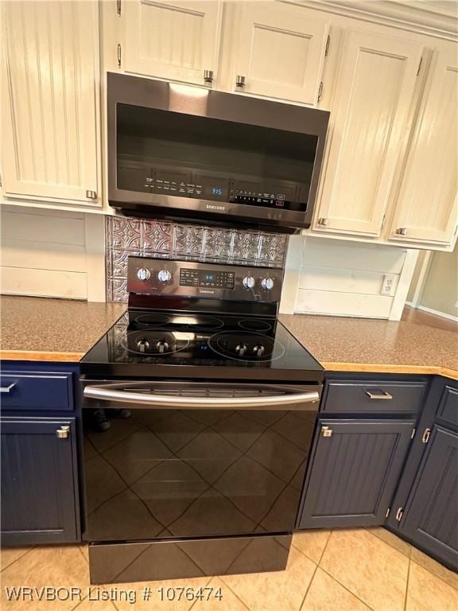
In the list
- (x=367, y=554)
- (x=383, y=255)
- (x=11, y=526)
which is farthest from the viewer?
(x=383, y=255)

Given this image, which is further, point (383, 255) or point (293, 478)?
point (383, 255)

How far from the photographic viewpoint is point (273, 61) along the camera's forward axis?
1.08 metres

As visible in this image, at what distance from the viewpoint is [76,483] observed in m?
1.05

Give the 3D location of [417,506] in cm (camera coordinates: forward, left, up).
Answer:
(125, -85, -91)

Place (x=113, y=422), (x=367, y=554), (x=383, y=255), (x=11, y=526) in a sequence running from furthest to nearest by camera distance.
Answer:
(x=383, y=255), (x=367, y=554), (x=11, y=526), (x=113, y=422)

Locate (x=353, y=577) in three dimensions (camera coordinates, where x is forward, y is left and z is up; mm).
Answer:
(1216, -549, -1197)

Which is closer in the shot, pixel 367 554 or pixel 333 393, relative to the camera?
pixel 333 393

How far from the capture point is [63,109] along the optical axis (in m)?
1.06

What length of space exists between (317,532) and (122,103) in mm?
2093

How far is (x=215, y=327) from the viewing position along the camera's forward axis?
1308 mm

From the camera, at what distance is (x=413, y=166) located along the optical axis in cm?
126

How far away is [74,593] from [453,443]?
1.62 meters

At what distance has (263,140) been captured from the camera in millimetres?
1091

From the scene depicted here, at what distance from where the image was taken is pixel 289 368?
96cm

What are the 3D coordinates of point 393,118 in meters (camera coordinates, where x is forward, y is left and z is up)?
(1.21, -0.72, 0.82)

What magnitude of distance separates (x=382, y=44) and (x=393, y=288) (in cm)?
117

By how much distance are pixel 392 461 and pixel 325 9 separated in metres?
1.88

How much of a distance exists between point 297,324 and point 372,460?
68 centimetres

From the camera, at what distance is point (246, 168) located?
1107 millimetres

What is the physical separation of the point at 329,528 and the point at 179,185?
70.8 inches

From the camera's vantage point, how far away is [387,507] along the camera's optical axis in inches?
51.1

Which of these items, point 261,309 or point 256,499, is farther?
point 261,309
